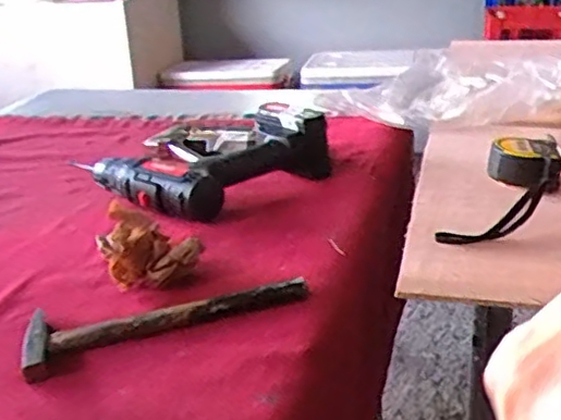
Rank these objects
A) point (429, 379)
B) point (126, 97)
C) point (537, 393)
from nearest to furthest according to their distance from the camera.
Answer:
point (537, 393) < point (126, 97) < point (429, 379)

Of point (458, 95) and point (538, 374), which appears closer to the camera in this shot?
point (538, 374)

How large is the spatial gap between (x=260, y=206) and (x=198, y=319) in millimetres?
220

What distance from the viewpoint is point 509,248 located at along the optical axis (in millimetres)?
557

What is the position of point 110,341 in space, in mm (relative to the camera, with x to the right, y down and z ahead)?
(-120, 93, 498)

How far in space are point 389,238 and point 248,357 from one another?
1.042 ft

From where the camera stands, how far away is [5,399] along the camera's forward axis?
452 millimetres

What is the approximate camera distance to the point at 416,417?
1.51 meters

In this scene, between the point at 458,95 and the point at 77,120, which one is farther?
the point at 77,120

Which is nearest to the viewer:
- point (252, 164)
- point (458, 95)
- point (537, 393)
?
point (537, 393)

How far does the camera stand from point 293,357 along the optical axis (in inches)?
18.39

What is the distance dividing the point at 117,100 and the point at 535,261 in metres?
0.92

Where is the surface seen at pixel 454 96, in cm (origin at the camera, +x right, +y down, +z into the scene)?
(25.2, -16.5, 99.8)

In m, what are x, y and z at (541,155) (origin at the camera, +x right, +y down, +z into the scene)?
(0.250, -0.053, 0.657)

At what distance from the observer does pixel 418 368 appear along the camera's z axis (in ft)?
5.37

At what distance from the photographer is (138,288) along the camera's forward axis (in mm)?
567

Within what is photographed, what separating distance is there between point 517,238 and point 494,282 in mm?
73

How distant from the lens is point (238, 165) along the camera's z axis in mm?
730

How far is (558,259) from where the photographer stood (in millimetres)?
536

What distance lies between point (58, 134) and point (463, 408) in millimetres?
1042

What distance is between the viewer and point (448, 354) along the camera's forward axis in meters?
1.68

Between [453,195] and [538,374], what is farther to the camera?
[453,195]

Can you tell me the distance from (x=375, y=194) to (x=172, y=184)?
0.22 m
